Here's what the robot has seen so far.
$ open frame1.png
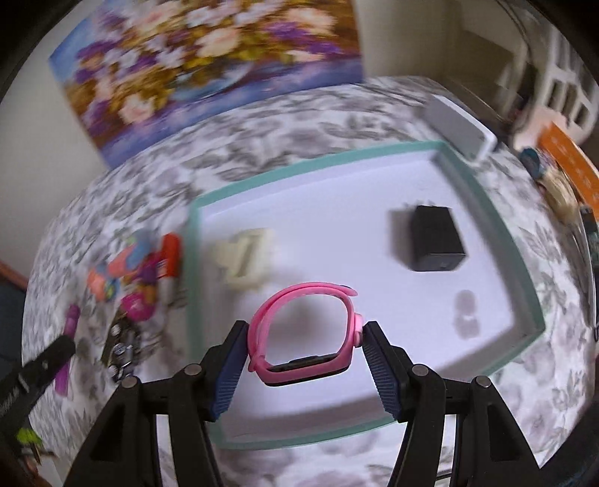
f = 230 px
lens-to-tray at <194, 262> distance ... 0.197 meters
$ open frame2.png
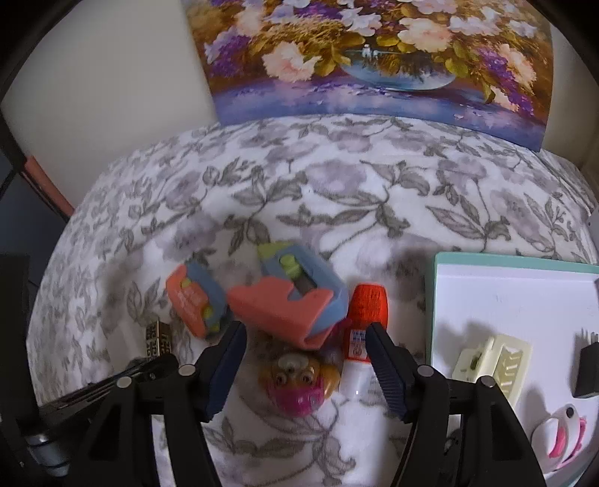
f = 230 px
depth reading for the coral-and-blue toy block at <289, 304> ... 0.123 meters
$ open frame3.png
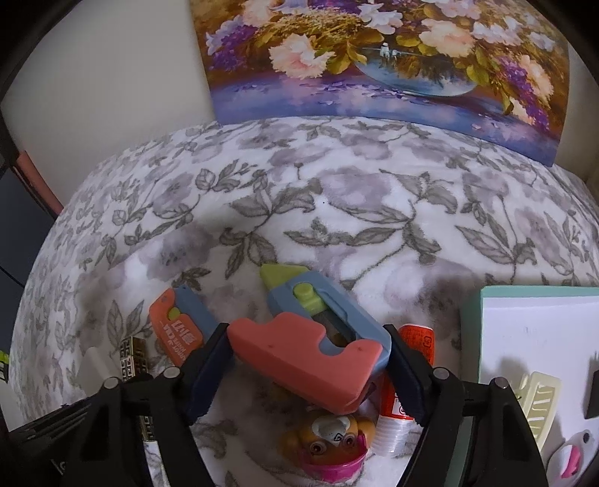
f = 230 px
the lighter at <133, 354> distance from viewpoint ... 0.127 meters
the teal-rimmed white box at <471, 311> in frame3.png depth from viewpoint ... 0.105 meters
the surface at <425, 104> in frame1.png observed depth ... 0.286 meters
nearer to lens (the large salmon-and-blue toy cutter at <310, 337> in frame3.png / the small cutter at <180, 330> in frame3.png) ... The large salmon-and-blue toy cutter
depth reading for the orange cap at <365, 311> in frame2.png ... 0.140 meters
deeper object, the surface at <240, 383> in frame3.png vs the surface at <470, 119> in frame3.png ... The surface at <470, 119> in frame3.png
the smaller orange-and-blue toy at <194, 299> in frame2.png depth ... 0.165 meters
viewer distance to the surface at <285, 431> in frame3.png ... 0.108 meters
